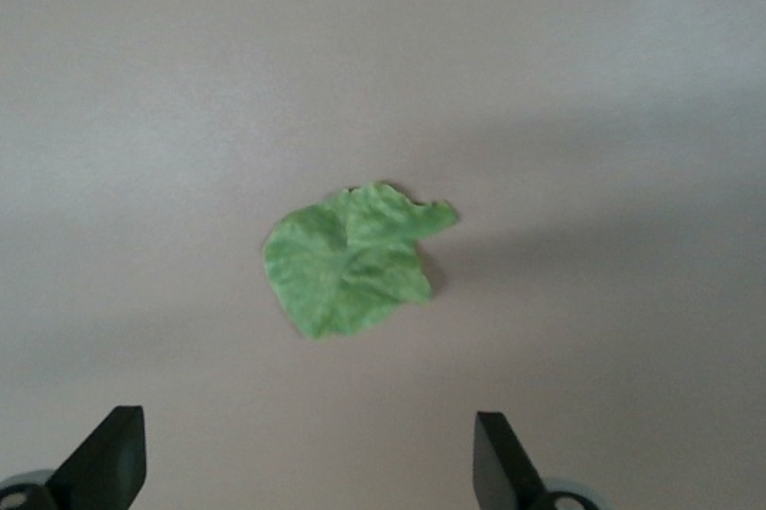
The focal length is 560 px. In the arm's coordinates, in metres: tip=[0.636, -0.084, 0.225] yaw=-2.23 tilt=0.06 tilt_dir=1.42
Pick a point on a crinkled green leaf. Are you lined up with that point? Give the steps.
Crinkled green leaf: pixel (343, 263)
Spot straight below the gripper: (348, 280)
Gap right in the picture ≈ -0.004 m
Gap up in the picture ≈ 0.011 m
Picture right, in the arm's axes = (cos(yaw), sin(yaw)) = (cos(-2.23), sin(-2.23)) = (-0.612, -0.790)
Picture up, in the arm's axes = (-sin(yaw), cos(yaw)) = (0.790, -0.612)
Move = gap right * picture right + gap up * picture up = -0.004 * (-0.612, -0.790) + 0.011 * (0.790, -0.612) = (0.011, -0.004) m
New position = tip + move = (0.636, -0.084) + (0.011, -0.004) = (0.647, -0.088) m
Length of the move = sqrt(0.011^2 + (-0.004)^2) = 0.012 m
Lined up (within 0.02 m)? 0.012 < 0.02, so yes
